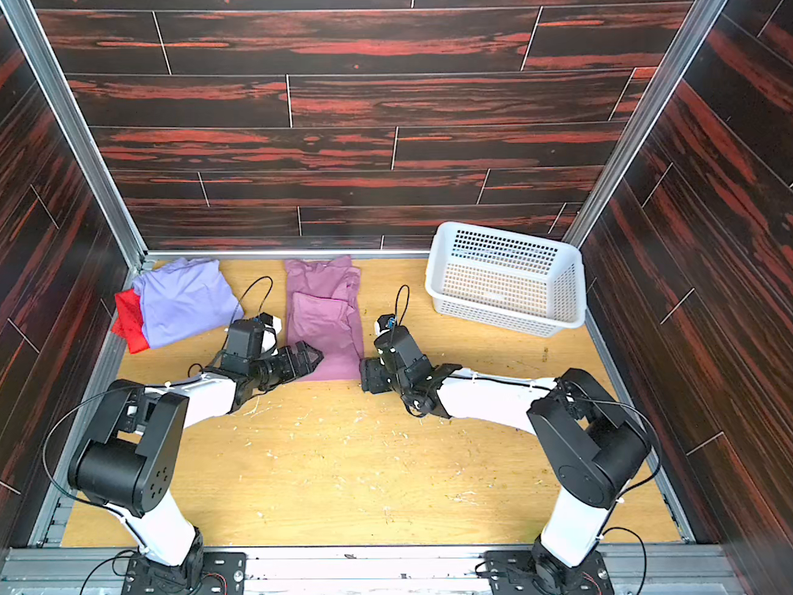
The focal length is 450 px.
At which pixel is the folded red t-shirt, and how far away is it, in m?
(128, 320), 1.057 m
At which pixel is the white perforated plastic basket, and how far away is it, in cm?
(510, 280), 116.1 cm
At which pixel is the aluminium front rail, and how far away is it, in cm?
(289, 586), 74.7 cm
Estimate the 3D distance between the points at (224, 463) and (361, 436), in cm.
27.6
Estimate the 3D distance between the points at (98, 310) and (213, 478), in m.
0.509
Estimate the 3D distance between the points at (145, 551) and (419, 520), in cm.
46.5
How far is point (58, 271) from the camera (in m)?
0.912
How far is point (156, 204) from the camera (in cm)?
113.6
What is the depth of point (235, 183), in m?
1.059
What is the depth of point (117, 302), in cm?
107.0
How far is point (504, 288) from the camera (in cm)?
114.1
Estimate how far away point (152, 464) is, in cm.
47.1
